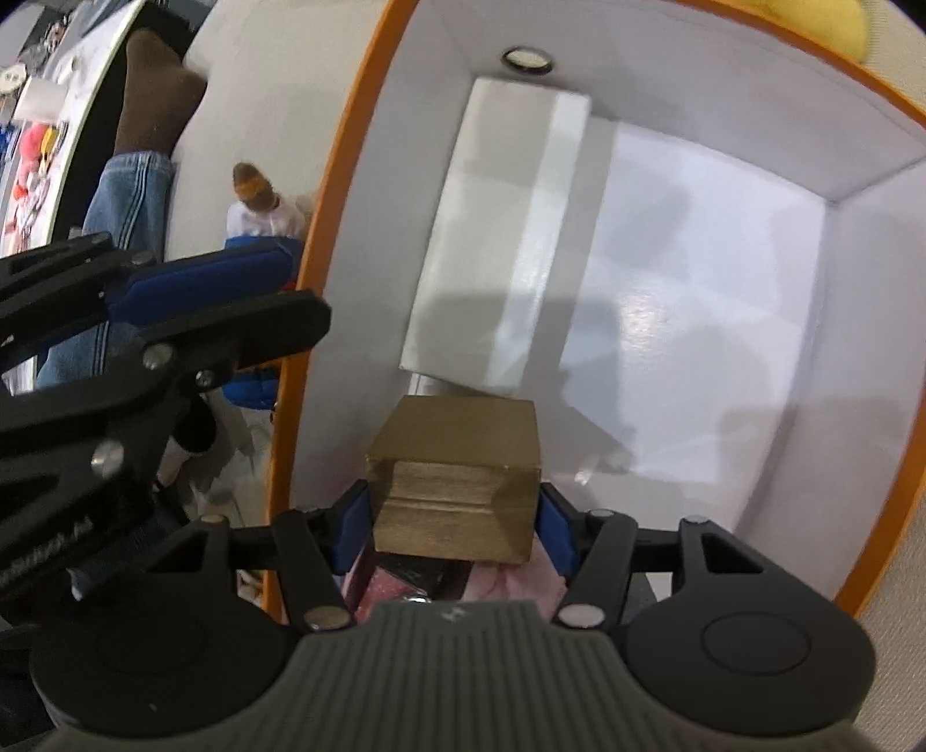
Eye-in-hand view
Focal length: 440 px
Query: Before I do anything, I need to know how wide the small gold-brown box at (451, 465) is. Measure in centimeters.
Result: 4.9 centimeters
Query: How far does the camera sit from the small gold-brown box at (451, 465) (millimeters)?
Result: 118 millimeters from the camera.
